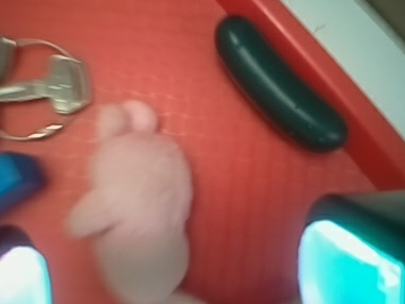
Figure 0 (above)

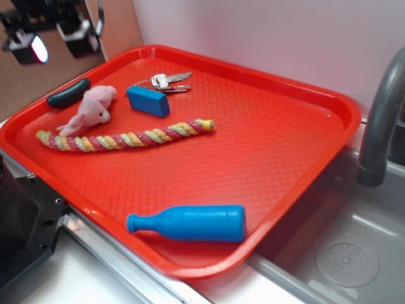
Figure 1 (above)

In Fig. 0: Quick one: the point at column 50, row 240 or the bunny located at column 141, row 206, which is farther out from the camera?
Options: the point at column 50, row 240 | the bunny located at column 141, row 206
the point at column 50, row 240
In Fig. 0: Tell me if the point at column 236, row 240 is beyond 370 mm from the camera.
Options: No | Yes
No
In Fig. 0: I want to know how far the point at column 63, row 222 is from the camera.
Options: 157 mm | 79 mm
157 mm
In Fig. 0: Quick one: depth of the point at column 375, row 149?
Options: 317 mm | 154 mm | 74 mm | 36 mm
154 mm
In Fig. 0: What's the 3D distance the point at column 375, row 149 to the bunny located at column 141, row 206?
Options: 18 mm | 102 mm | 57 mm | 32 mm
102 mm
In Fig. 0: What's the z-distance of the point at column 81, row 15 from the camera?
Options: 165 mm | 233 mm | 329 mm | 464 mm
165 mm
